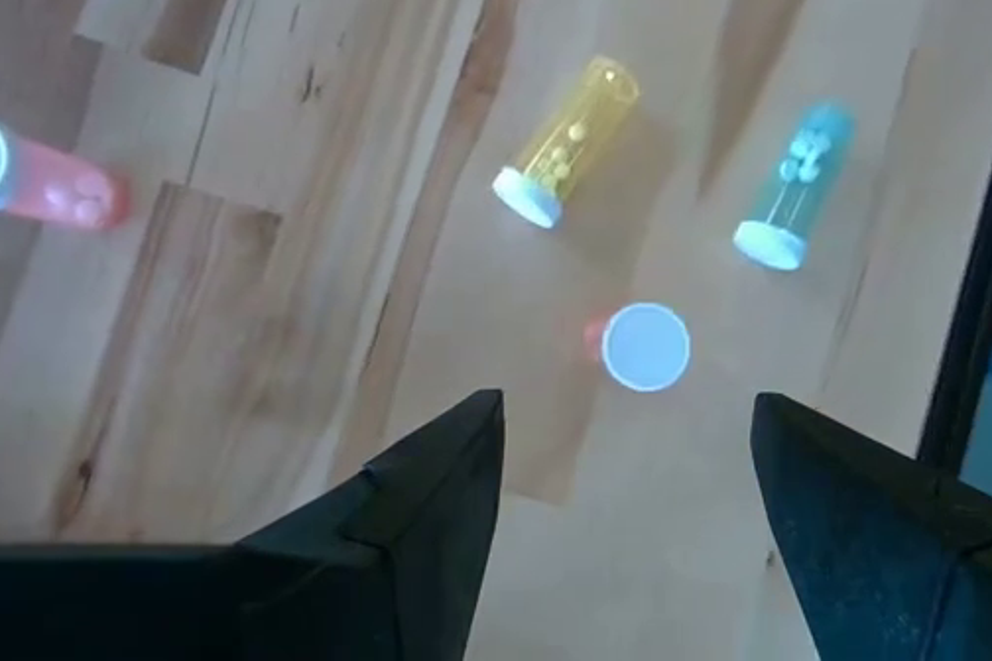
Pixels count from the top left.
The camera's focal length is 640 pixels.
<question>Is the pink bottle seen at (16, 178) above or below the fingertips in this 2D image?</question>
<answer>Above</answer>
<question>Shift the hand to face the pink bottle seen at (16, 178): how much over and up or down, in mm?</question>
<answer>169 millimeters left, 30 millimeters up</answer>
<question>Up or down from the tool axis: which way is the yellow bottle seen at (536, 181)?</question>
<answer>Up</answer>
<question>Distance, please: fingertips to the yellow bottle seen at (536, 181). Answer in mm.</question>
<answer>Approx. 137 millimeters</answer>
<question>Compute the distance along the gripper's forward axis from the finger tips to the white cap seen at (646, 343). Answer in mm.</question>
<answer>Approx. 81 millimeters</answer>
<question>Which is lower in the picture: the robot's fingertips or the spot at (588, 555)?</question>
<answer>The spot at (588, 555)</answer>
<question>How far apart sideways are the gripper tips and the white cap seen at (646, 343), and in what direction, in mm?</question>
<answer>9 millimeters right</answer>
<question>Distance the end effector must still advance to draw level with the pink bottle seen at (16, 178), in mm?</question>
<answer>Approx. 82 millimeters</answer>
